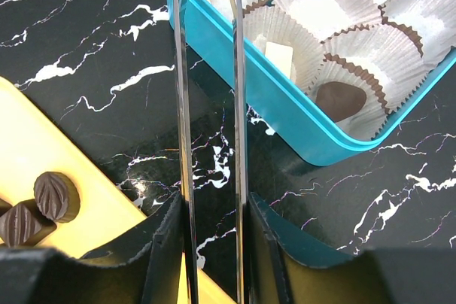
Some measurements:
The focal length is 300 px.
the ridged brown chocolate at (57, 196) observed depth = 18.8 centimetres
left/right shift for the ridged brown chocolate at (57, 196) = Left 10.2 centimetres
